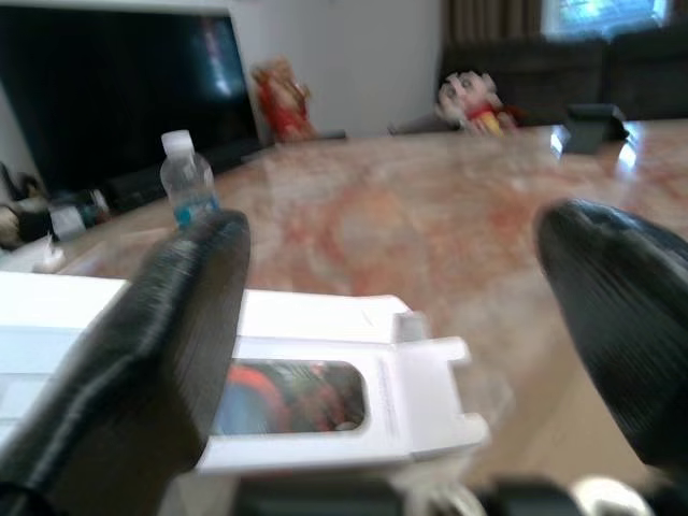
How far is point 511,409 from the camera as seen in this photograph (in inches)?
8.37

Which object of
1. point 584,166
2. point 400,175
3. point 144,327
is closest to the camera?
point 144,327

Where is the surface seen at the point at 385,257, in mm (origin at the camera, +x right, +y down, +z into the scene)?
(41, 1, 418)

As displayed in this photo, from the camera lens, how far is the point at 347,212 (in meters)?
0.582

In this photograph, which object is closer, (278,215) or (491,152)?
(278,215)

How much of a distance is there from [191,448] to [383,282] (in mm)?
304

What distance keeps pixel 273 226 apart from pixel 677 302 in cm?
53.7

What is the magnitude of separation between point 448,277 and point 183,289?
0.316 metres

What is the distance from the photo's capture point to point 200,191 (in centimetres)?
45.6

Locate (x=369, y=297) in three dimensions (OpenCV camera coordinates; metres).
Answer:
(0.022, 0.033, 0.348)

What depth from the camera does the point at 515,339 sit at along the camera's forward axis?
267mm

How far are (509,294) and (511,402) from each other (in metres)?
0.119

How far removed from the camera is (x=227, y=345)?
80mm

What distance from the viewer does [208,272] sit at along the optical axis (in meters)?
0.070

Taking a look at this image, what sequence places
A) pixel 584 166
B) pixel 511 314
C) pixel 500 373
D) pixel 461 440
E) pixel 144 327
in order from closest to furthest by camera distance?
pixel 144 327, pixel 461 440, pixel 500 373, pixel 511 314, pixel 584 166

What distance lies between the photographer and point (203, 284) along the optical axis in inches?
2.68

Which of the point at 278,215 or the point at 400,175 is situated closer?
the point at 278,215

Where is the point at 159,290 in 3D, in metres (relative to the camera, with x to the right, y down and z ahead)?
(-0.026, 0.005, 0.062)

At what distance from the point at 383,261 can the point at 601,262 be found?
334mm

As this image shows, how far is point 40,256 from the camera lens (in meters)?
0.592

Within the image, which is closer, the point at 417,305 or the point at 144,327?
the point at 144,327

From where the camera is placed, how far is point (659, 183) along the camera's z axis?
506 millimetres

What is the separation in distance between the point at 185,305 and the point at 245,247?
3.3 centimetres
